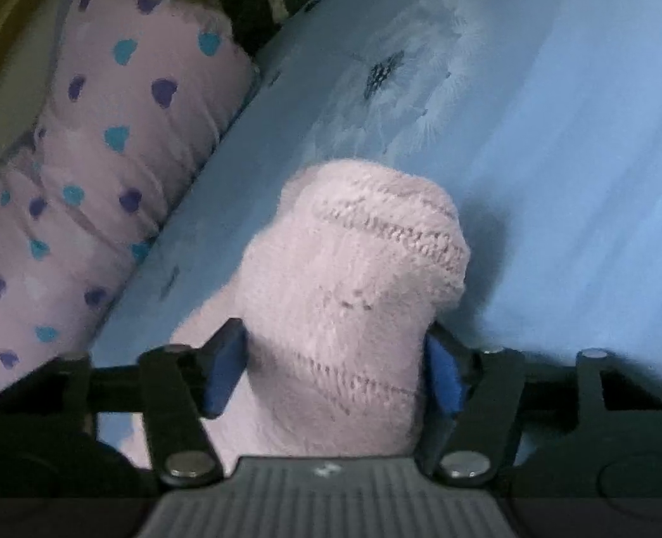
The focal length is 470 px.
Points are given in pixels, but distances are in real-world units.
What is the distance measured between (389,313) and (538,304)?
0.158ft

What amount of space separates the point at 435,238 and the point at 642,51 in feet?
0.364

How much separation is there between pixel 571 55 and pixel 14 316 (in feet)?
2.915

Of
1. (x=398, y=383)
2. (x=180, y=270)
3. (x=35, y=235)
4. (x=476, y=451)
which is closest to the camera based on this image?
(x=476, y=451)

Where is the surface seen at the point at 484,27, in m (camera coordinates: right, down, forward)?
(0.088, -0.135, 0.233)

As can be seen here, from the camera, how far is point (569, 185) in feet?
0.464

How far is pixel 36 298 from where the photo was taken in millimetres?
715

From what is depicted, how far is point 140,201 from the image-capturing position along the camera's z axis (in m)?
0.721

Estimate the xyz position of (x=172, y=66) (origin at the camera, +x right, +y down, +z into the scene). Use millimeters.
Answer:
(-246, -307, 653)

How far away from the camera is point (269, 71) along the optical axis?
0.770 m

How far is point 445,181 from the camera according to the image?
200mm

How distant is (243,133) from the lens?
2.163 ft

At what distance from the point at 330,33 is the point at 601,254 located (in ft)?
1.716

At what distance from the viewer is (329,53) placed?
0.492m

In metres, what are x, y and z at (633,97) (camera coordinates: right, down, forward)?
(0.104, -0.055, 0.130)

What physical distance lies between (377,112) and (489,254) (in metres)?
0.170

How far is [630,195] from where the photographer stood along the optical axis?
4.69 inches

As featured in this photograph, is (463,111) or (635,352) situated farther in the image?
(463,111)

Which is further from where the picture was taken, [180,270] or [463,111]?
[180,270]

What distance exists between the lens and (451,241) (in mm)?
125

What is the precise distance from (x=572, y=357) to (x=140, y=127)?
70.5 centimetres

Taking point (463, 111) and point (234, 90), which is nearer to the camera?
point (463, 111)

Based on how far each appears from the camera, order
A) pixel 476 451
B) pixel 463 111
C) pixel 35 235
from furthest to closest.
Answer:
pixel 35 235
pixel 463 111
pixel 476 451
